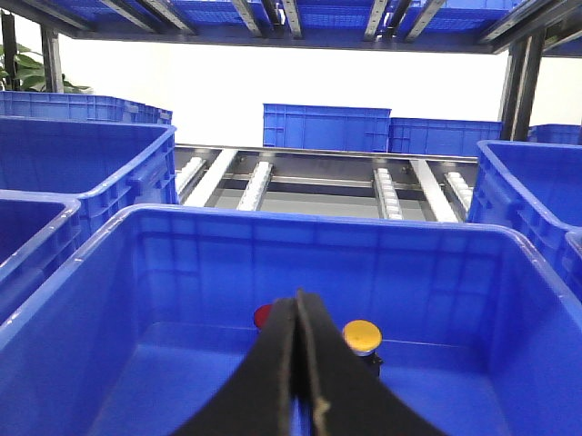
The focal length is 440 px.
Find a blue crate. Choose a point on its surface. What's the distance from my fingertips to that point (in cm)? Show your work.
Where the fingertips would meet: pixel (297, 329), depth ≈ 11.7 cm
Blue crate: pixel (314, 127), depth ≈ 138.1 cm
Forward = object depth − fingertip depth = 138.1 − 11.7 = 126.4 cm
Right of the fingertips ≈ 6.0 cm
Down from the fingertips ≈ -28.4 cm
Straight-line distance = √(forward² + right² + down²) = √(126.4² + 6.0² + (-28.4)²) = 129.7 cm
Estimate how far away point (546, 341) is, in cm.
37.1
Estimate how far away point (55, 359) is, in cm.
35.3
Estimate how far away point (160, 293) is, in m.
0.528
